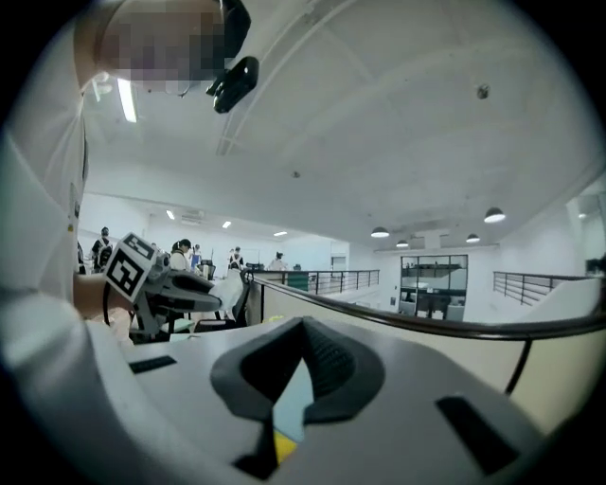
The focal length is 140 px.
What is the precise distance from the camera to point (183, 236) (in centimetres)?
515.1

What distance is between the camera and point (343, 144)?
2.50 meters

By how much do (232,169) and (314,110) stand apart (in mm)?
2074

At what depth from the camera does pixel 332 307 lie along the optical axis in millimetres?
802

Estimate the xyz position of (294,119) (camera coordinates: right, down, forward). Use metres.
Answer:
(-0.166, -2.167, 2.038)

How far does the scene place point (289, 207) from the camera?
3616 millimetres

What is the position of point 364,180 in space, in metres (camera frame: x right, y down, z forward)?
(1.621, -1.700, 3.485)

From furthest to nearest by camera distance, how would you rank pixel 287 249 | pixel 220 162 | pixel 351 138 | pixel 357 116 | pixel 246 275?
1. pixel 287 249
2. pixel 220 162
3. pixel 351 138
4. pixel 357 116
5. pixel 246 275

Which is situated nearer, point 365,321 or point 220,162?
point 365,321

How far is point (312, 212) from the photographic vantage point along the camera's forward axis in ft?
13.16

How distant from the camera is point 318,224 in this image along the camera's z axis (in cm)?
417.4

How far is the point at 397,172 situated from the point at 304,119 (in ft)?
8.28

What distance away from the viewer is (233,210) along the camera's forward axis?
2.91 metres

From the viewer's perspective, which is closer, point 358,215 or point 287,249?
point 358,215

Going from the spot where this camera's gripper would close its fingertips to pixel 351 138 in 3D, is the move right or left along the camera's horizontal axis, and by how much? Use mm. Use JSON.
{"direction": "right", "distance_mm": 938}

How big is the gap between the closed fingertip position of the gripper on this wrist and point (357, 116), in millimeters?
2946

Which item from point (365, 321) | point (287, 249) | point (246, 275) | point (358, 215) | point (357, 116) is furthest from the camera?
point (287, 249)

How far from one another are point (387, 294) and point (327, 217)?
477.8cm

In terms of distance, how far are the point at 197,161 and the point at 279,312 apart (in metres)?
3.34

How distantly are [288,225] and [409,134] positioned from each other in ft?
10.93

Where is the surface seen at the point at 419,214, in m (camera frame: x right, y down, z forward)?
(4.465, -1.127, 4.555)

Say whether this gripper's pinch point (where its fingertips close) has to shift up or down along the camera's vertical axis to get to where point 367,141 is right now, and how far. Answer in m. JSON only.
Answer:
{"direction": "up", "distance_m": 2.062}

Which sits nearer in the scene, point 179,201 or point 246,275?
point 246,275

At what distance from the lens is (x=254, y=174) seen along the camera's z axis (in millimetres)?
3061

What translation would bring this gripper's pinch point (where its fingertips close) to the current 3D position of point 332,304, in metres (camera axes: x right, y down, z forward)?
(0.187, 0.319, 0.724)

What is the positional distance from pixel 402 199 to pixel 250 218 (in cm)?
455.5

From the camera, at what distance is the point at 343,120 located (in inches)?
78.03
